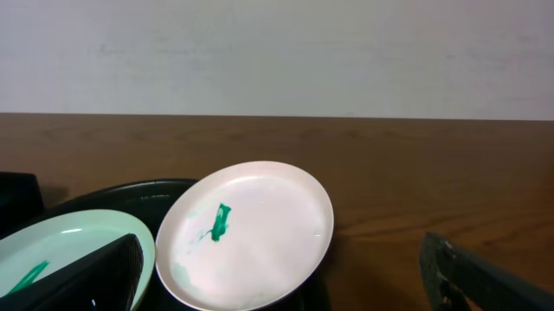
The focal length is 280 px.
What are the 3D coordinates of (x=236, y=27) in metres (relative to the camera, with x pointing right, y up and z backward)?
(-0.070, 0.235, -0.517)

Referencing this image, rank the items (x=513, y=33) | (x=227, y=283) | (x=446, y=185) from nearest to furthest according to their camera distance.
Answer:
(x=227, y=283), (x=446, y=185), (x=513, y=33)

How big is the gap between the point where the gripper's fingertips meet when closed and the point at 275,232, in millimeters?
197

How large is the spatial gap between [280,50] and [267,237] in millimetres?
373

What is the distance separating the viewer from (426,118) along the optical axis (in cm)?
56.7

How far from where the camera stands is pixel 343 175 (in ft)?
1.34

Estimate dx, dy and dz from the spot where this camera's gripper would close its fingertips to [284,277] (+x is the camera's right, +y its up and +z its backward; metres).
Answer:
(0.009, -0.073, -0.149)

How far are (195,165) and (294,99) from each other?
0.815ft

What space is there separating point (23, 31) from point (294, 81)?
558 mm

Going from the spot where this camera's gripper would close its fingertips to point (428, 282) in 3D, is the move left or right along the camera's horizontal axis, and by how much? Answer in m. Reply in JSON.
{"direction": "right", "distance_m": 0.050}

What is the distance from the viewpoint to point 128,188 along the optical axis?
0.36m

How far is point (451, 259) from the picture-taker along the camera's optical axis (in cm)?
7.8

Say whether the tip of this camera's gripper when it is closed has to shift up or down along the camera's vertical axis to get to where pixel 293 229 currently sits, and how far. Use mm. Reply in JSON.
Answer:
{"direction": "down", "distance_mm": 41}

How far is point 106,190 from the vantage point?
35.7 centimetres

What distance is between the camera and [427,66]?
51.6 cm

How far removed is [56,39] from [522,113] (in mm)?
937

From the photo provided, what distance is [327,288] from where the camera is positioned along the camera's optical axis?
25.9 centimetres

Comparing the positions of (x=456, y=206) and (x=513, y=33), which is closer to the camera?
(x=456, y=206)

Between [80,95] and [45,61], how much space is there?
9.1 cm

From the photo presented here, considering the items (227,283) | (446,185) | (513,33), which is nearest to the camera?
(227,283)

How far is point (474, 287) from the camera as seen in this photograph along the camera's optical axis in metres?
0.07

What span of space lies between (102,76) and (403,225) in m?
0.64

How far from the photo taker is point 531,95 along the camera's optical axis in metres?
0.52

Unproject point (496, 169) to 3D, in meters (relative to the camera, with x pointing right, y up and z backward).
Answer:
(0.328, -0.023, -0.411)

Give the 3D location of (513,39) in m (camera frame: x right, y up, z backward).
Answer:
(0.412, 0.199, -0.479)

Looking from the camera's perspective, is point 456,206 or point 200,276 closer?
point 200,276

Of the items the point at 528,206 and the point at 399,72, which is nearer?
the point at 528,206
